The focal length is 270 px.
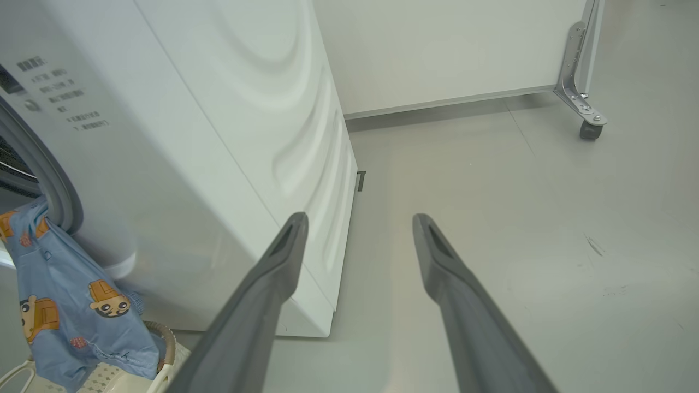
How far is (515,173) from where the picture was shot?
60.4 centimetres

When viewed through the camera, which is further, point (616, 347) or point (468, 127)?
point (468, 127)

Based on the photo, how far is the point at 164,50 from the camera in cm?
17.5

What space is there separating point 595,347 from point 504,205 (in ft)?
0.905

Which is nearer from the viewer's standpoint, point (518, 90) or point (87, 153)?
point (87, 153)

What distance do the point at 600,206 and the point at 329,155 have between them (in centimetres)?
52.6

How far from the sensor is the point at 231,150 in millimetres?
235

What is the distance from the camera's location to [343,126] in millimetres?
607

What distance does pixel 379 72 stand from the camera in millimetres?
695

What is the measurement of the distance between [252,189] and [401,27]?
1.878 feet

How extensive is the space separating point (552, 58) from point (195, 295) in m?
0.898

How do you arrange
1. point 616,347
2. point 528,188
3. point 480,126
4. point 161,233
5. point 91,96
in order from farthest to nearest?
1. point 480,126
2. point 528,188
3. point 616,347
4. point 161,233
5. point 91,96

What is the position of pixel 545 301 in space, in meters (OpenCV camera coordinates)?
(0.309, 0.167, 0.405)

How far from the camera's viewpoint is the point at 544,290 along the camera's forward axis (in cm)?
41.7

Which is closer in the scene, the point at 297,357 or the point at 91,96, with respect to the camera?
the point at 91,96

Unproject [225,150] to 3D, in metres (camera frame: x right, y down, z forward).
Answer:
(-0.102, -0.037, 0.227)

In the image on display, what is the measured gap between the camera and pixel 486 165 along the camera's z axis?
0.644 meters

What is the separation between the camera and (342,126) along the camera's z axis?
598mm

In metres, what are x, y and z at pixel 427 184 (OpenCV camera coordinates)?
(0.197, -0.024, 0.644)

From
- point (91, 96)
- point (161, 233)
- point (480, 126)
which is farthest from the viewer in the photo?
point (480, 126)

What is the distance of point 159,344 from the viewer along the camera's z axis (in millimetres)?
351

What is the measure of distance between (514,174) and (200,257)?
0.635m

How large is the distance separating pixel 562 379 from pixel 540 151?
0.492 metres
